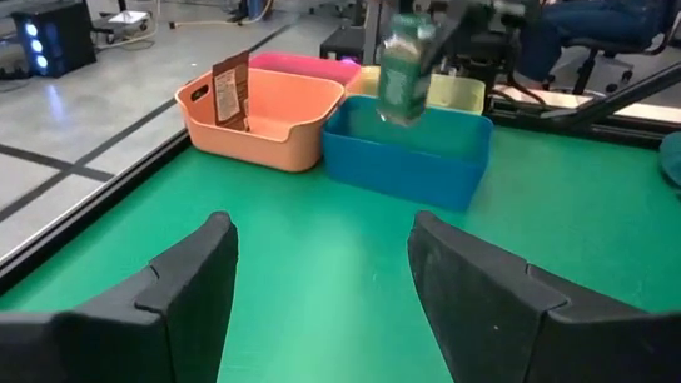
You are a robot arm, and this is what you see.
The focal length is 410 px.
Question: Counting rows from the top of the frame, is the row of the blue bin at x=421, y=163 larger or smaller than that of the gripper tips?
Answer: smaller

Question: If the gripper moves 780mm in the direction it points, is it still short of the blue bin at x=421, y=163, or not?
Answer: no

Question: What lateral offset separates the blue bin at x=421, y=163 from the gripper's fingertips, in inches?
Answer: right: 5.6

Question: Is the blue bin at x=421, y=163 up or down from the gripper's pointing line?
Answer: down

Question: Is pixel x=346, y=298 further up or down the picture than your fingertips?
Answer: down

